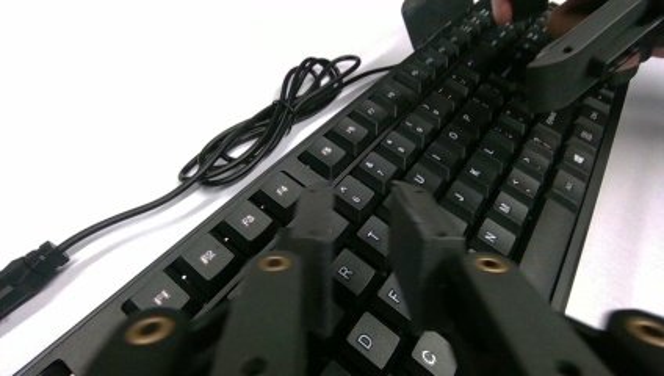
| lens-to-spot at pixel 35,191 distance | 0.147 m |
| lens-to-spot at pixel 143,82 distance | 0.199 m |
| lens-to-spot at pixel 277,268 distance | 0.070 m |
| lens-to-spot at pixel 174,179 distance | 0.161 m |
